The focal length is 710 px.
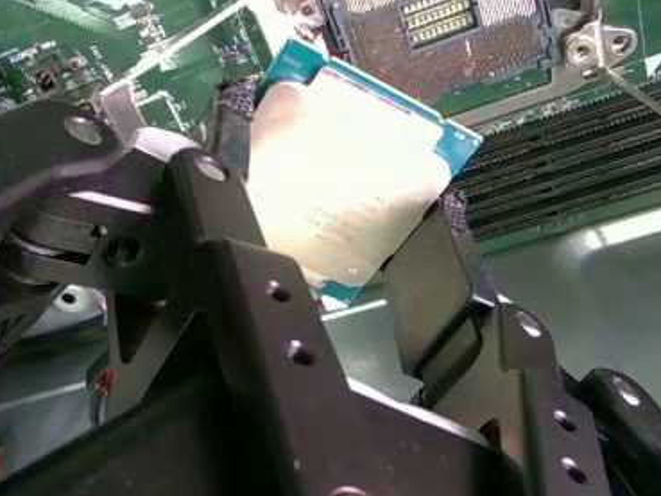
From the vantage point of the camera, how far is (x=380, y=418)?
0.088m

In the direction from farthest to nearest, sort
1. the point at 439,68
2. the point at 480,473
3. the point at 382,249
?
1. the point at 439,68
2. the point at 382,249
3. the point at 480,473

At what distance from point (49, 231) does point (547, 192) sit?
0.179 metres

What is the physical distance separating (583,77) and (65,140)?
16.7cm

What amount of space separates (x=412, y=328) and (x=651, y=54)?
128mm

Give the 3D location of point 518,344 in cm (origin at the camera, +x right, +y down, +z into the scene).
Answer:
(3.0, 1.6, 11.8)

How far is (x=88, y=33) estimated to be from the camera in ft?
0.662

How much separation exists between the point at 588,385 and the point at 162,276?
0.236 ft

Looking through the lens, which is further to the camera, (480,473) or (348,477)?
(480,473)

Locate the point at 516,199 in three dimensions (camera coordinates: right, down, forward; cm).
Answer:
(6.2, -1.6, 24.0)

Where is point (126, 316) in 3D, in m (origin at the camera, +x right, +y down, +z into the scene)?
(-0.032, 0.011, 0.109)

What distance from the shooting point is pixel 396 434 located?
0.284 feet

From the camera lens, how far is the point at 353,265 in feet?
0.536

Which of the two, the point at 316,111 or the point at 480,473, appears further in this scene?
the point at 316,111

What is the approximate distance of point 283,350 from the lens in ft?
0.255

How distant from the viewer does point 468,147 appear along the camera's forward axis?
14.8 centimetres

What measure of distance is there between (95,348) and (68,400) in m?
0.024

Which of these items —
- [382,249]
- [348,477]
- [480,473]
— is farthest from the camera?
[382,249]

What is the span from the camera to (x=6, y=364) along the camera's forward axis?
0.298 m

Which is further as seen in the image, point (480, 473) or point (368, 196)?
point (368, 196)

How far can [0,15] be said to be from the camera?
0.648 ft

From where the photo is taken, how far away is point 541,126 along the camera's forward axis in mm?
223

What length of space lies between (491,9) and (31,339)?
227mm
